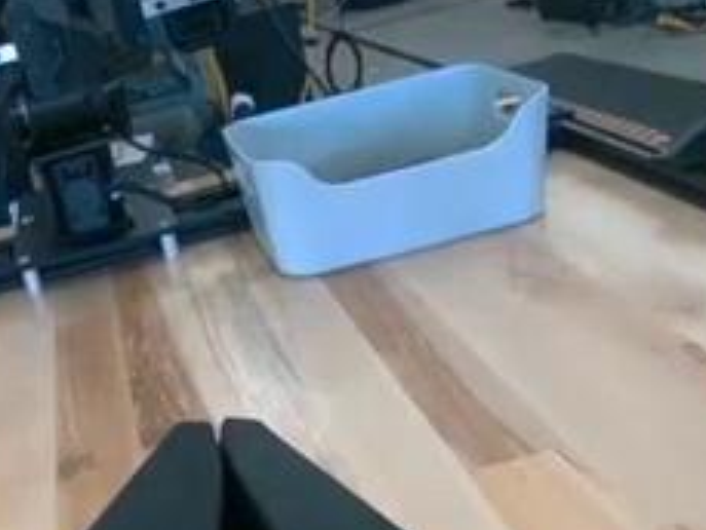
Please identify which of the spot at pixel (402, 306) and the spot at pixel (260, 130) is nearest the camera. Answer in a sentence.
The spot at pixel (402, 306) is closer to the camera.
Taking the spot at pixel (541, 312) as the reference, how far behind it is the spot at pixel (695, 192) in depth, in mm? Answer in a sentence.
It's 118 millimeters deeper.
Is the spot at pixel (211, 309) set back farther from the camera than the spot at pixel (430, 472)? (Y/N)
Y
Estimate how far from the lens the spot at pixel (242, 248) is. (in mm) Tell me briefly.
726 millimeters, roughly.
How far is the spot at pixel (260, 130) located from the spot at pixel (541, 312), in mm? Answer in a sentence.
It's about 286 millimeters.
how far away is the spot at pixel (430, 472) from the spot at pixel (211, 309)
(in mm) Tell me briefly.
Somewhere around 232 millimeters.
